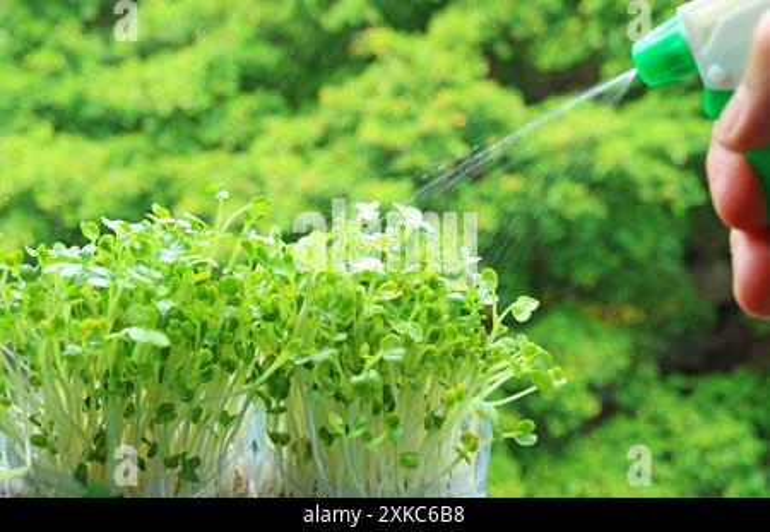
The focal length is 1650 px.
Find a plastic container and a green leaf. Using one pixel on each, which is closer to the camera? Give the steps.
Plastic container: pixel (319, 484), depth ≈ 57.1 cm
Green leaf: pixel (148, 336), depth ≈ 51.1 cm
Compare the depths: 51.1 < 57.1
Closer: green leaf
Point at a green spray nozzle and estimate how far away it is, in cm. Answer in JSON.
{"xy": [664, 55], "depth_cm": 52.4}
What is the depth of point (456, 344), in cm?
56.4
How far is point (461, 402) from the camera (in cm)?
56.7
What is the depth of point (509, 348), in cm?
56.6
